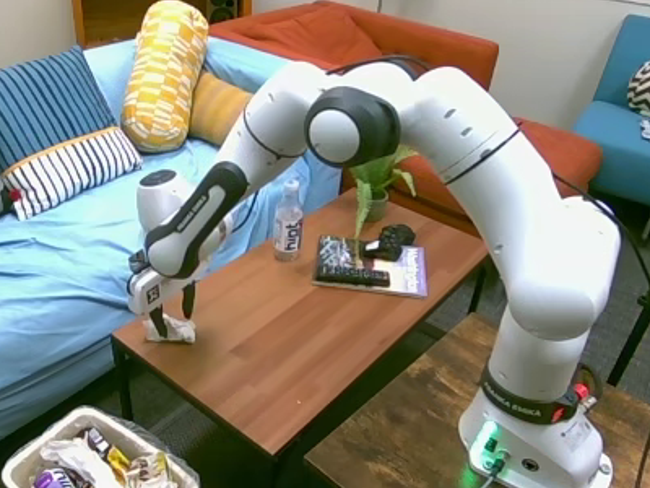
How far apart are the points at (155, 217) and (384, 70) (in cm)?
47.9
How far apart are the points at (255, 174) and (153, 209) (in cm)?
25.0
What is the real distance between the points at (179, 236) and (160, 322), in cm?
30.0
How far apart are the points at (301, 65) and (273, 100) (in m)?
0.06
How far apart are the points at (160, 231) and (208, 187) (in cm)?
13.0
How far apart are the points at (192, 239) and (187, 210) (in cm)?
5.0
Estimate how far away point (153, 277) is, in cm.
119.9
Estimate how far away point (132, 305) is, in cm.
120.9
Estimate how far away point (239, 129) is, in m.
0.95
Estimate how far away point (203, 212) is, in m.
0.99
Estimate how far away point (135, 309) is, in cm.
120.9
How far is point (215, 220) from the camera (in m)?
0.99
